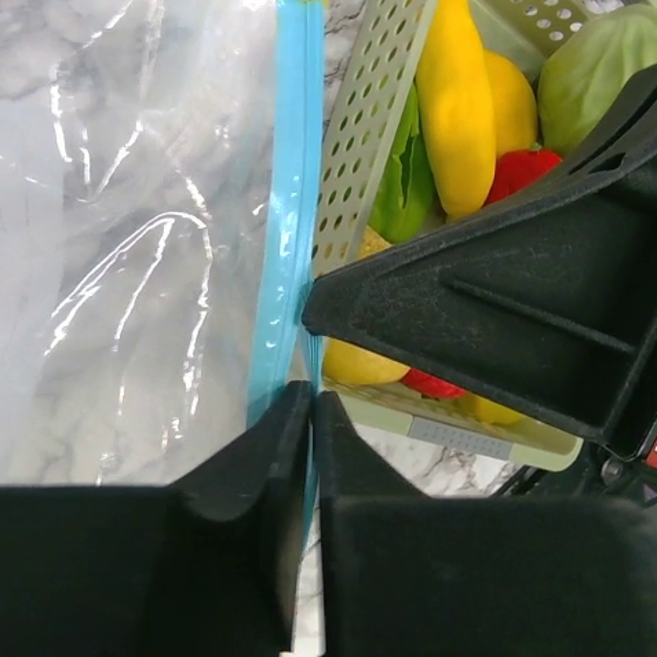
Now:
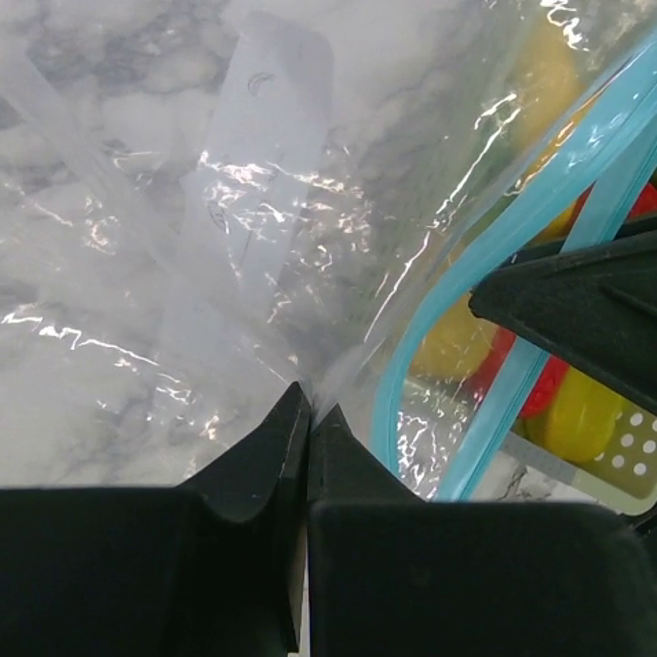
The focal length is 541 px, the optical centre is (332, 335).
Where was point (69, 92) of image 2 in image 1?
out of view
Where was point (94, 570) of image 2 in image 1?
on the gripper
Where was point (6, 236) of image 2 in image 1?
out of view
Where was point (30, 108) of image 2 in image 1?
out of view
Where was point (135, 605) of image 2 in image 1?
on the gripper
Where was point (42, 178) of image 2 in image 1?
out of view
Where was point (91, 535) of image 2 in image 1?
on the gripper
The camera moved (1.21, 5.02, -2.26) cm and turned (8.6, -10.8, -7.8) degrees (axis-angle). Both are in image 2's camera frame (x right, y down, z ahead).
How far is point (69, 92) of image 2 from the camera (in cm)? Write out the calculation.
Same point in image 1: out of view, so can't triangulate
Depth ≈ 27.7 cm
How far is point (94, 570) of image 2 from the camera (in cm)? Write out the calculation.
Same point in image 1: it moves with the camera, so can't triangulate
Depth ≈ 3.0 cm
